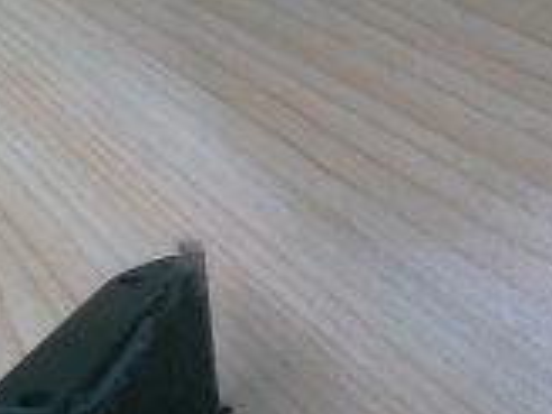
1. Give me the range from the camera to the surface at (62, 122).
About 18.3 cm
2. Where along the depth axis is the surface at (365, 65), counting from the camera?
About 17.5 cm
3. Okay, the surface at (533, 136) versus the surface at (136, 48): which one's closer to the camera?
The surface at (533, 136)
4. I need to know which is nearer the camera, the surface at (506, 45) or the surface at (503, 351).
The surface at (503, 351)
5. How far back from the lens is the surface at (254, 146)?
About 16.8 cm
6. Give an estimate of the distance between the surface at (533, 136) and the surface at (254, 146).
About 6.2 cm
